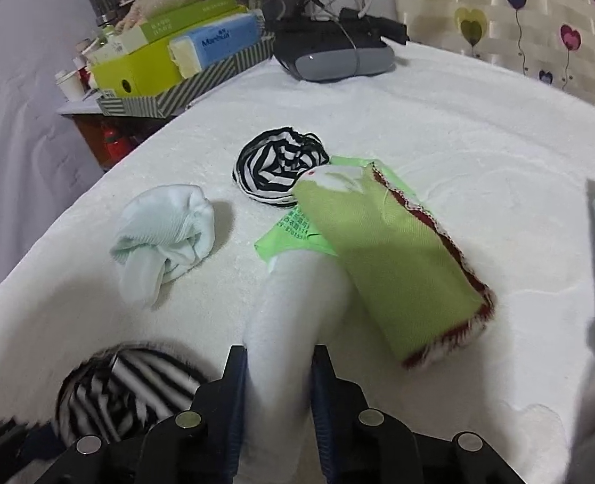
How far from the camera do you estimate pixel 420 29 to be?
0.451 m

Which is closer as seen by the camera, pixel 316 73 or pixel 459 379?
pixel 459 379

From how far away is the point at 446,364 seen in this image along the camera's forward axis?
0.436ft

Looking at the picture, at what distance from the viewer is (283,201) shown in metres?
0.210

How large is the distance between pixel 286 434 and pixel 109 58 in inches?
21.72

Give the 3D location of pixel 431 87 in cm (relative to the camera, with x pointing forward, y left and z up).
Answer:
(31.9, -15.1, 17.5)

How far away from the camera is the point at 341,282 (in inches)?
5.50

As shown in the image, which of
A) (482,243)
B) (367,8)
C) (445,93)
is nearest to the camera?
(482,243)

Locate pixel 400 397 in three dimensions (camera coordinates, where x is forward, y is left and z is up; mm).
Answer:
(127, -47, -67)

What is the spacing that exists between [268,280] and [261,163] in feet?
0.354

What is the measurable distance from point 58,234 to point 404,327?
0.304 meters

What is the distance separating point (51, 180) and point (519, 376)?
46.17 inches

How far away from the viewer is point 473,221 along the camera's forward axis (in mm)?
186

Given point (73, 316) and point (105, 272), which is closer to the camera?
point (73, 316)

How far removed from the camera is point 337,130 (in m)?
0.275

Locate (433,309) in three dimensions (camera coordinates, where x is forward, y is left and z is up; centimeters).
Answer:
(11.2, -5.1, -2.4)

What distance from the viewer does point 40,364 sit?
0.161 metres

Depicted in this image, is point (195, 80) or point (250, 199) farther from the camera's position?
point (195, 80)

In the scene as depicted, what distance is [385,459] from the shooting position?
0.060 m

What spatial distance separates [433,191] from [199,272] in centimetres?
16.1

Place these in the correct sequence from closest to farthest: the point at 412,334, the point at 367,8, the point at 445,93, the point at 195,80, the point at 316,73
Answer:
the point at 412,334
the point at 445,93
the point at 316,73
the point at 195,80
the point at 367,8

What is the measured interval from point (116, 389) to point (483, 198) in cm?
24.2

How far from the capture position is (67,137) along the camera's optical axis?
825 millimetres
